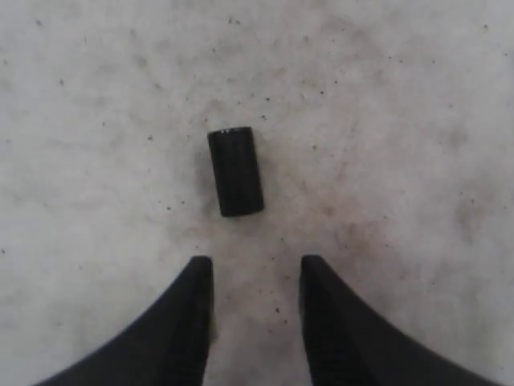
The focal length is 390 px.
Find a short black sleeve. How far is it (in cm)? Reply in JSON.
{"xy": [234, 171], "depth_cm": 14.8}
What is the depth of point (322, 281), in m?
0.10
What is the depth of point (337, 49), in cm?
16.2
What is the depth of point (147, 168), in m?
0.16
